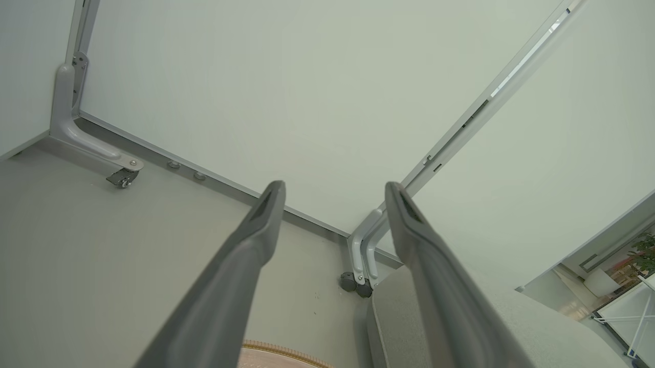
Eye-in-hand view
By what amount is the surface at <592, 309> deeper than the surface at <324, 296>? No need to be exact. 2.49 m.
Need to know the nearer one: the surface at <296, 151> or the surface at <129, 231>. The surface at <129, 231>.
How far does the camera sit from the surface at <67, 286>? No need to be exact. 0.44 m.
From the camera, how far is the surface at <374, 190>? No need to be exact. 0.88 m.
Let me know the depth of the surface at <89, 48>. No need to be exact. 0.58 m.
